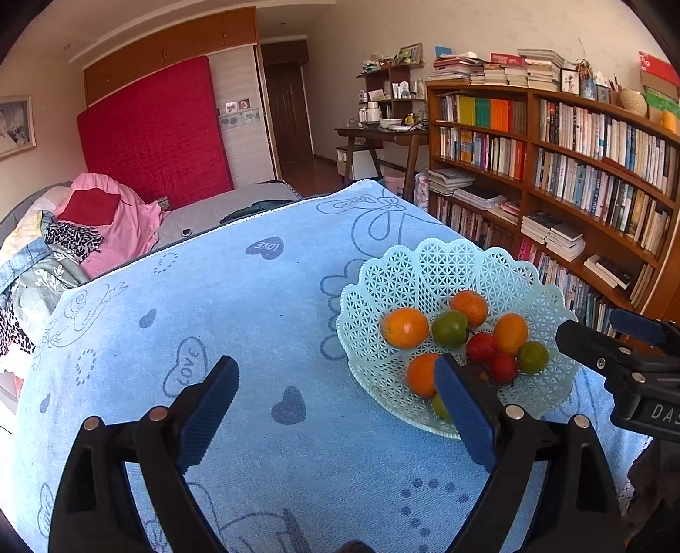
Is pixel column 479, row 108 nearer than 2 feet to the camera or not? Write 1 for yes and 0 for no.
0
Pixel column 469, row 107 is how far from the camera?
About 4.2 feet.
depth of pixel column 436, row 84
About 4.4 feet.
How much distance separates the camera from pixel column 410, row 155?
About 5.6 feet.
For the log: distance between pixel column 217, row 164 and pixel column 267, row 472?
About 10.4 feet.
